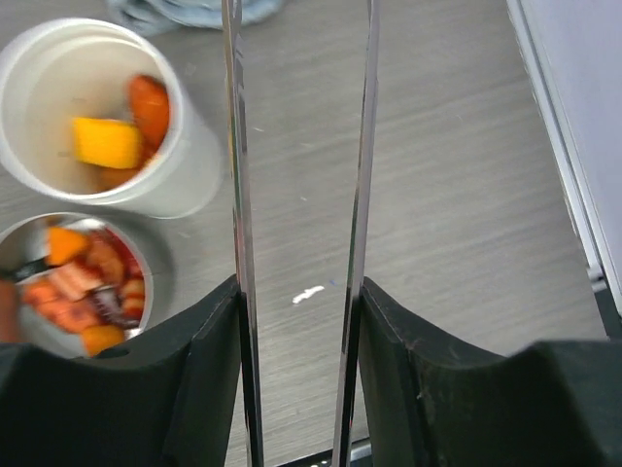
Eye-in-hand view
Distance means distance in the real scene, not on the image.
(1) distance from point 366,377 to point 400,58?
Solution: 35.3 cm
(2) Check if point 366,377 is closer to camera than point 310,200. True or false?
Solution: True
(3) Is it more than 21 cm from the camera to point 497,301? True or false?
Solution: True
(4) What is the depth value of point 414,288?
Solution: 37.5 cm
(5) Please report the distance between the lens and point 400,58.
Solution: 38.1 cm
(6) How far does the camera sit from point 151,143?
Solution: 30.7 cm
